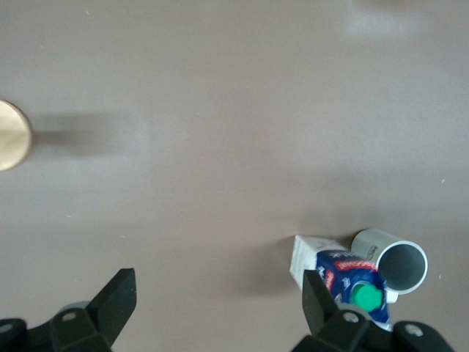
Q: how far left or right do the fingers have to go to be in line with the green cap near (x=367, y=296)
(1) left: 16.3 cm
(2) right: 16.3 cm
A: 2
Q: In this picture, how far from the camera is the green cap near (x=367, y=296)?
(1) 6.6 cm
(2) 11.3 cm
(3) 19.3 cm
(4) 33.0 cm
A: 4
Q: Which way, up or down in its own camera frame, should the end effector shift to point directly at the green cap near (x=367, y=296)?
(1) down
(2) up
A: 1
